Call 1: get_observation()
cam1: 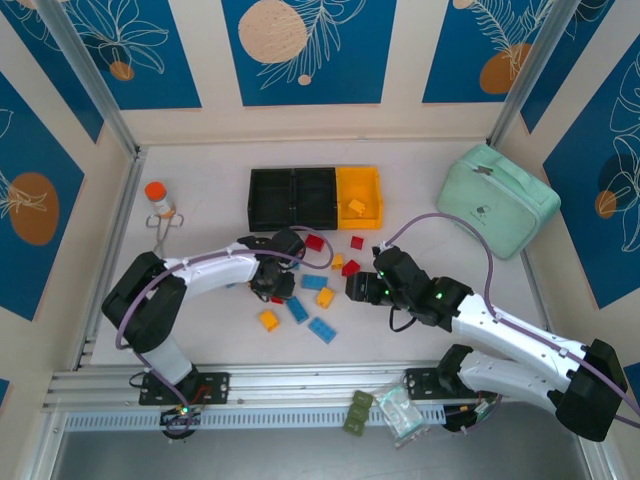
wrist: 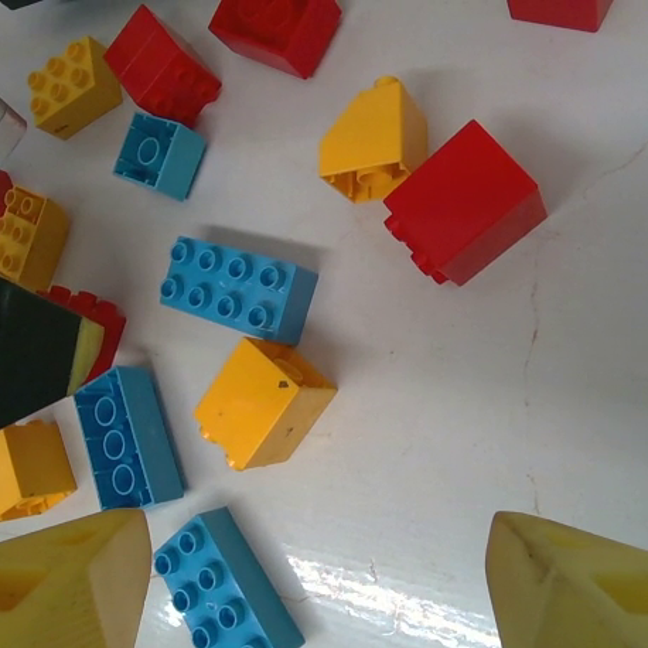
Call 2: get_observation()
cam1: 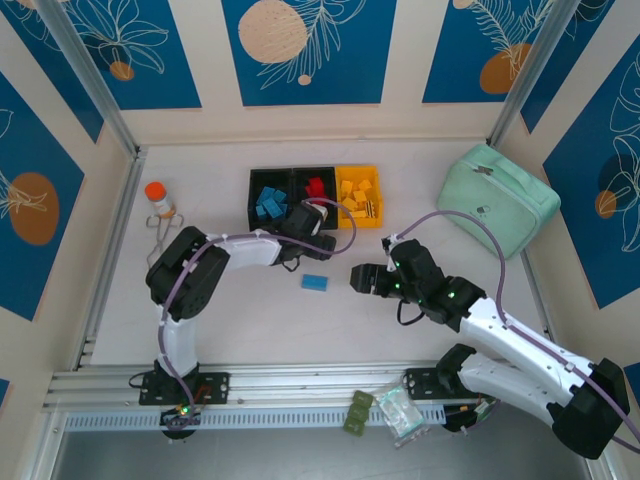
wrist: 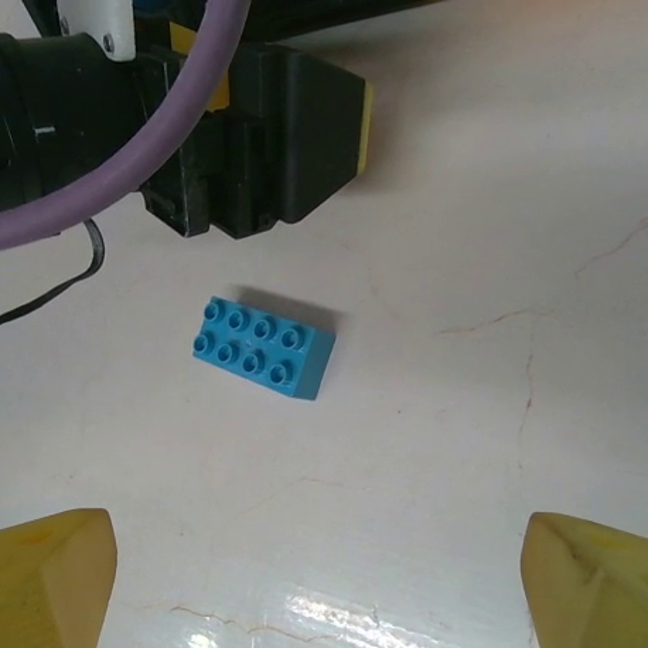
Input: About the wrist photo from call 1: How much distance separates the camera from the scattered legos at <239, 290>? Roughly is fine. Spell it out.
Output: two hundred twenty-six millimetres
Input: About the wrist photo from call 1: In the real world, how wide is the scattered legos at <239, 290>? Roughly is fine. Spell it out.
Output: thirty-one millimetres
